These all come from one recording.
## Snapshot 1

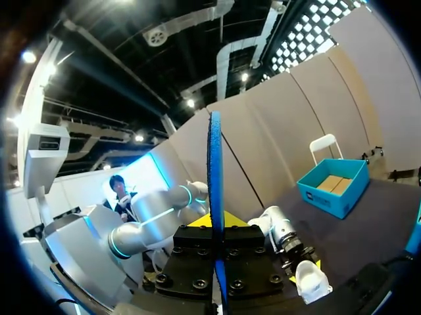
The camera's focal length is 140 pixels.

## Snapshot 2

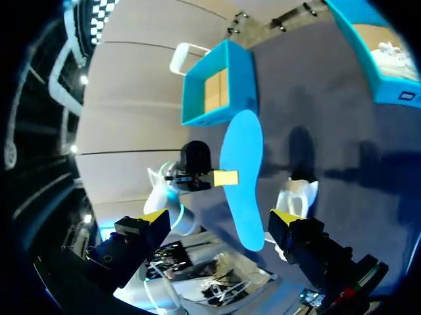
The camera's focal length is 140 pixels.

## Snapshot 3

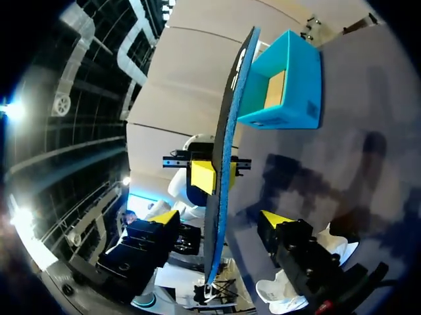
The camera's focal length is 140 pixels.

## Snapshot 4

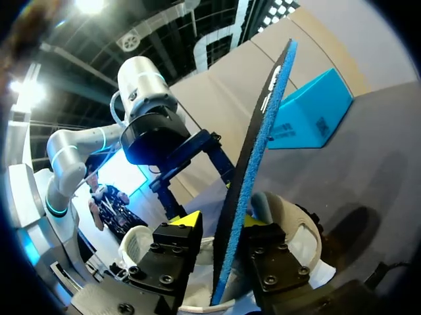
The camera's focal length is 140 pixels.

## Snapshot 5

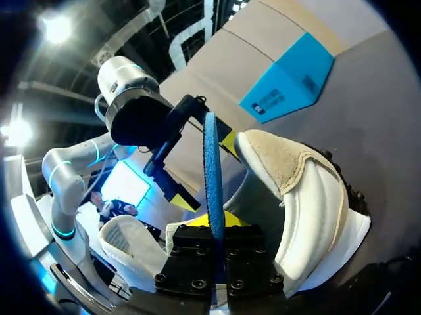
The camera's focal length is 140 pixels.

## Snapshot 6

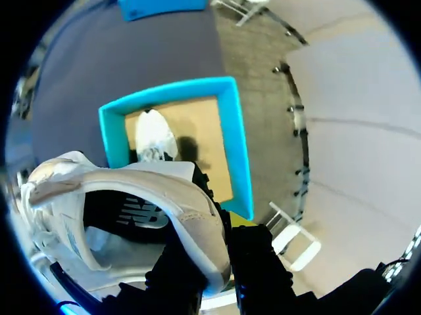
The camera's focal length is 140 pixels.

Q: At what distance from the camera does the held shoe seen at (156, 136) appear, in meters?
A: Seen from the camera, the held shoe seen at (156, 136) lies at a depth of 0.29 m.
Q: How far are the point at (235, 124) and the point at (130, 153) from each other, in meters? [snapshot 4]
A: The Euclidean distance from the point at (235, 124) to the point at (130, 153) measures 1.69 m.
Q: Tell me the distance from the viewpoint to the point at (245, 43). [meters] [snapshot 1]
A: In camera coordinates, the point at (245, 43) has a depth of 3.47 m.
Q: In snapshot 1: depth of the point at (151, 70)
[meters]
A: The image puts the point at (151, 70) at a depth of 3.13 m.
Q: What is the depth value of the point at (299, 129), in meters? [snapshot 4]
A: The depth of the point at (299, 129) is 0.33 m.
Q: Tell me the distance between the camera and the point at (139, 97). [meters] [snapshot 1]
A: The estimated depth of the point at (139, 97) from the camera is 3.89 m.
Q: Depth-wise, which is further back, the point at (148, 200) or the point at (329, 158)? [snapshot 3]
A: Out of the point at (148, 200) and the point at (329, 158), the one further from the camera is the point at (148, 200).
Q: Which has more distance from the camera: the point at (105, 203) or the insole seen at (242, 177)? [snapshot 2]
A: Checking the insole seen at (242, 177) against the point at (105, 203), the farther from the camera turns out to be the point at (105, 203).
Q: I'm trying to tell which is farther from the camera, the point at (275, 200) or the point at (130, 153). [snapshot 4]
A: Of the point at (275, 200) and the point at (130, 153), the one farther from the camera is the point at (130, 153).
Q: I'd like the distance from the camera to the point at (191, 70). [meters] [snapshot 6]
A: The distance between the lens and the point at (191, 70) is 0.35 m.
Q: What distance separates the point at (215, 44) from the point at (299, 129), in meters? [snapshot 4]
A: The point at (299, 129) lies at a distance from the point at (215, 44) of about 5.75 m.
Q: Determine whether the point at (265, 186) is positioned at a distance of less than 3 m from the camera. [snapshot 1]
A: yes
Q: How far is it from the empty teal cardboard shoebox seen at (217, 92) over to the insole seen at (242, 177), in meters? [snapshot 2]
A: The 3D distance between the empty teal cardboard shoebox seen at (217, 92) and the insole seen at (242, 177) comes to 0.58 m.
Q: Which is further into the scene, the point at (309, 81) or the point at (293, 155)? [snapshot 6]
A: As for the point at (309, 81) and the point at (293, 155), the farther away is the point at (293, 155).
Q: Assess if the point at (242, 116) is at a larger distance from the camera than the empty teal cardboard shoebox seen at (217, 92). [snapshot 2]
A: no
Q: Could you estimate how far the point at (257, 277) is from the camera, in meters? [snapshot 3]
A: The camera is separated from the point at (257, 277) by 0.36 m.
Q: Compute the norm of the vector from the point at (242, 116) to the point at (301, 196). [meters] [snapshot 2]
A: In the real scene, the point at (242, 116) and the point at (301, 196) are separated by 0.22 m, point to point.
